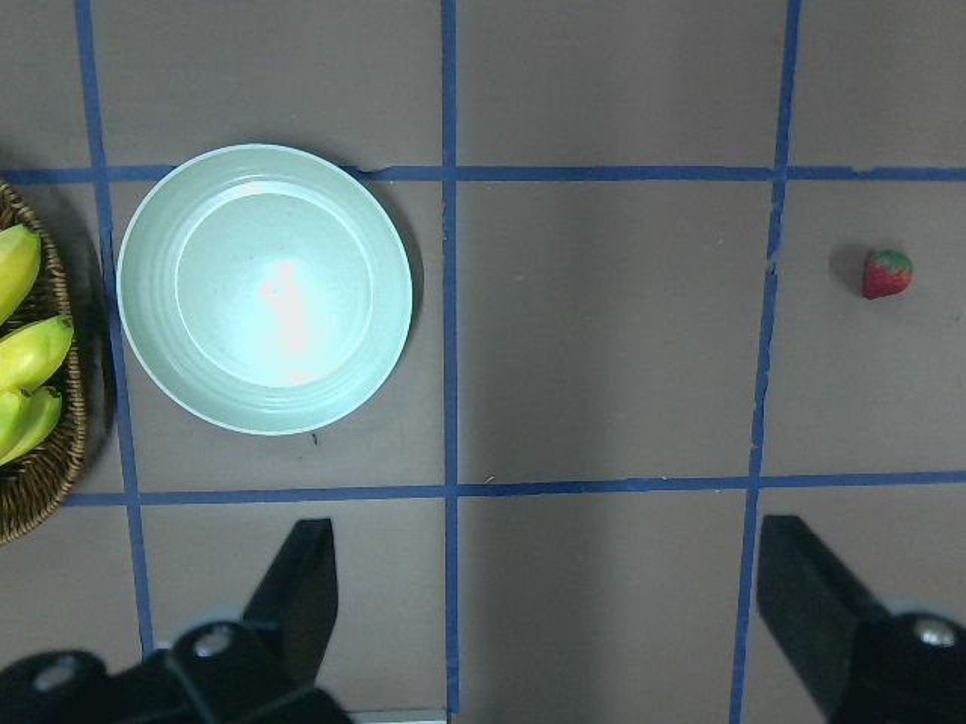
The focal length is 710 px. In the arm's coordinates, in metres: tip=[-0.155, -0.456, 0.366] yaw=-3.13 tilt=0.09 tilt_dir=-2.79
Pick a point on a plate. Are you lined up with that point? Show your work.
Plate: at (266, 282)
Where the gripper would land: (479, 326)
Gap right in the image ~ -0.149 m
Gap up in the image ~ 0.035 m
Image right, in the arm's axes = (cos(yaw), sin(yaw)) = (cos(-3.13), sin(-3.13)) = (-1.000, -0.012)
Image up, in the arm's axes = (-sin(yaw), cos(yaw)) = (0.012, -1.000)
Move = gap right * image right + gap up * image up = -0.149 * (-1.000, -0.012) + 0.035 * (0.012, -1.000) = (0.149, -0.033) m
New position = tip + move = (-0.155, -0.456) + (0.149, -0.033) = (-0.006, -0.489) m
Length of the move = sqrt(0.149**2 + (-0.033)**2) = 0.153 m
Lined up (within 0.02 m)? 0.153 >= 0.02, so no
